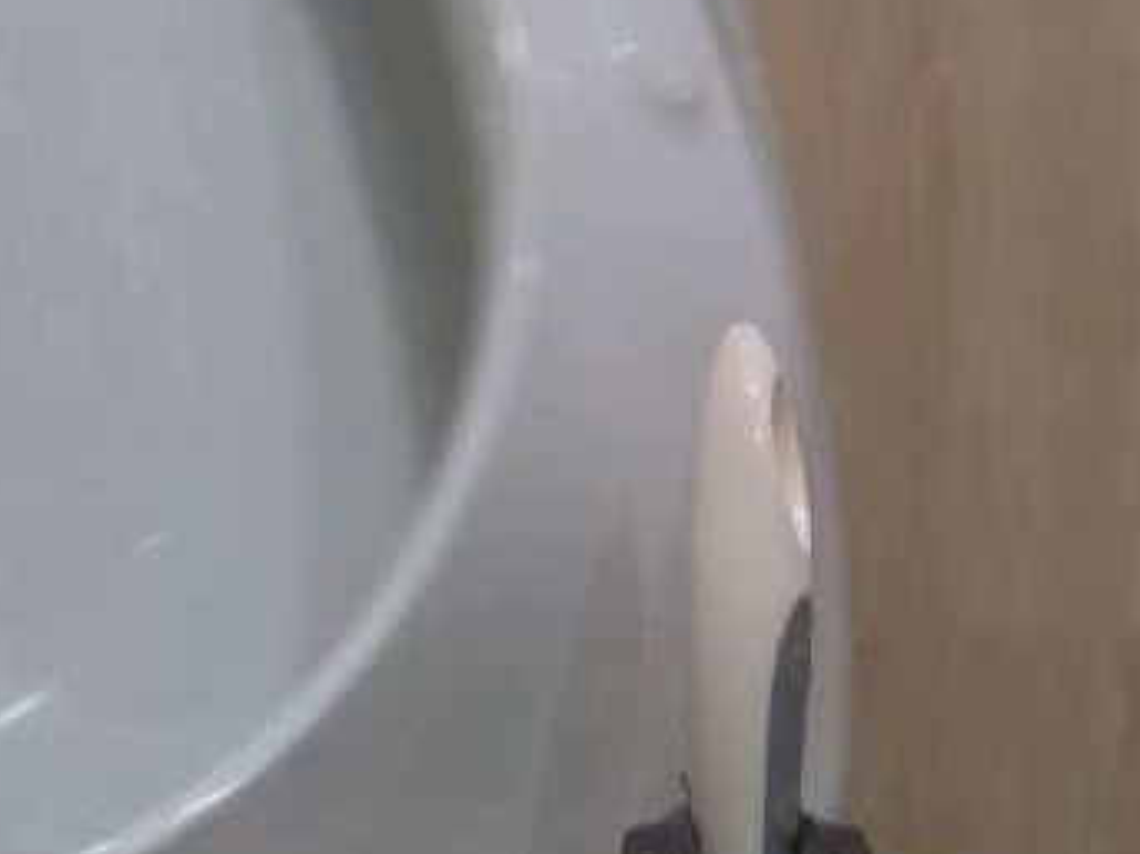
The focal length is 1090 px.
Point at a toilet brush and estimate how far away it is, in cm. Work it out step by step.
Location: (746, 656)
Opposite edges: (692, 652), (808, 654)
Size in pixels = sqrt((808 - 692)^2 + (654 - 652)^2) = 116 px
Physical size ≈ 2.0 cm
Distance = focal length * physical size / size in pixels = 1090 * 2.0 / 116 = 18.8 cm
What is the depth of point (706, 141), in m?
0.25
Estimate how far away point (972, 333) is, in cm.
55.4
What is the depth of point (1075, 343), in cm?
51.7
